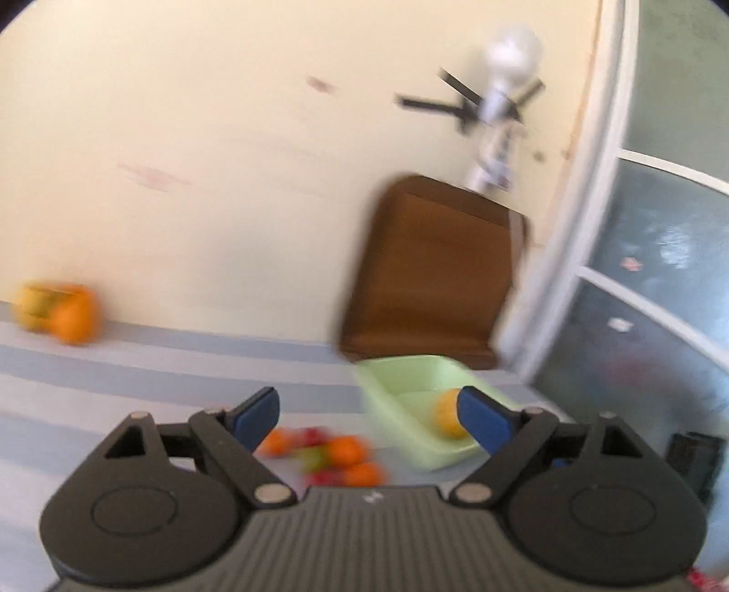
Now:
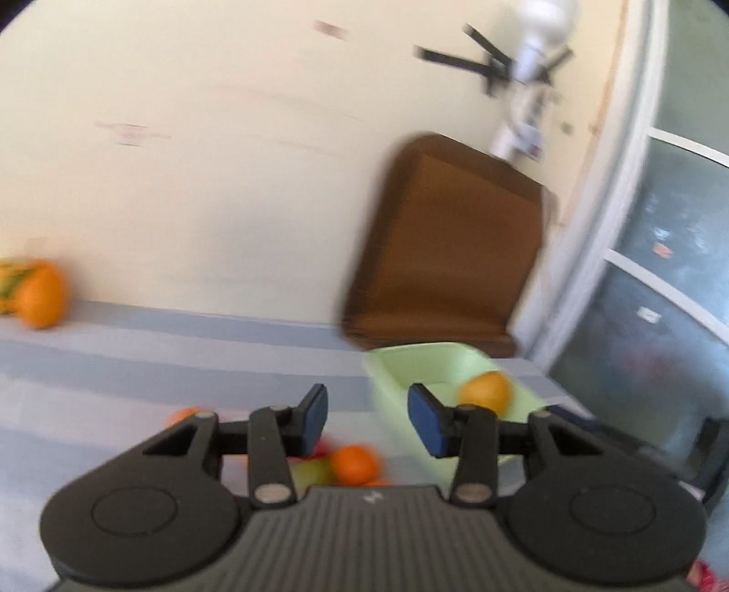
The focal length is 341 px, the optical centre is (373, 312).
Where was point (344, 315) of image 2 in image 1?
[339, 334]
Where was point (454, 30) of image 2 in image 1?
[430, 77]
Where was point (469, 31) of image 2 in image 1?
[444, 75]
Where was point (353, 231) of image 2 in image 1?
[345, 261]
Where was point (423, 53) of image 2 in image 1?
[402, 101]
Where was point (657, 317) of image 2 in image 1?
[629, 326]
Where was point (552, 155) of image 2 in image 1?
[525, 183]
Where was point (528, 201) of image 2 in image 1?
[502, 227]
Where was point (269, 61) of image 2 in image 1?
[269, 115]
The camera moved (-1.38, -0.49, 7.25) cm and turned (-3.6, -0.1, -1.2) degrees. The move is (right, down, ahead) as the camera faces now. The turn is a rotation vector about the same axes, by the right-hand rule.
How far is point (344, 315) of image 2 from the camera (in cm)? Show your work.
Same point in image 1: (339, 334)
Lens distortion: small
Without the rotation = (339, 334) rotated by (3.6, 0.1, 1.2) degrees = (339, 312)
Disparity in x = 339 − 344 = -5 px, too small to triangulate
Estimated depth ≈ 50.8 cm
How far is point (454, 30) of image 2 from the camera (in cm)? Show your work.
Same point in image 1: (430, 77)
Lens distortion: too large to triangulate
Estimated depth ≈ 33.9 cm
